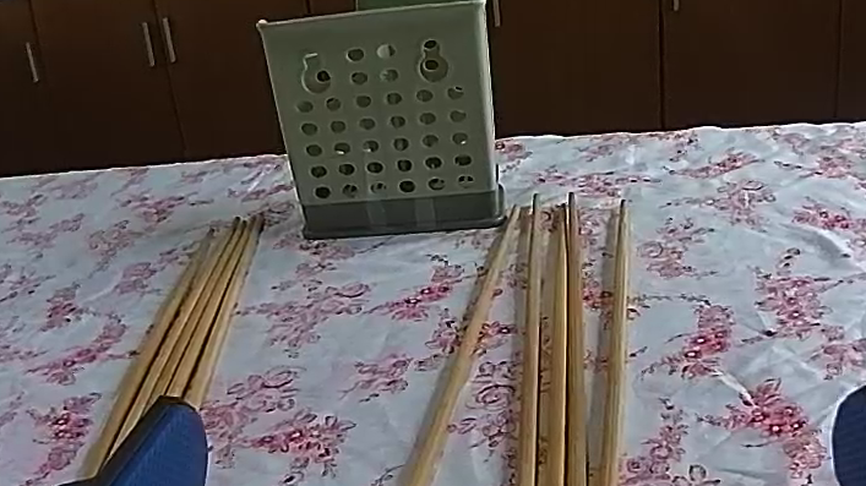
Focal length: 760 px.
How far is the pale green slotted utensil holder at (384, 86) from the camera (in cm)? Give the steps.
Real size ≈ 12.8 cm
Opposite edges: (279, 118), (492, 102)
Size in pixels = sqrt((492 - 279)^2 + (118 - 102)^2) = 214 px
Depth = focal length * real size / size in pixels = 760 * 12.8 / 214 = 45.5 cm
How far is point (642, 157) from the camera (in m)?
0.547
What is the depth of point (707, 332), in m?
0.351
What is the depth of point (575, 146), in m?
0.575
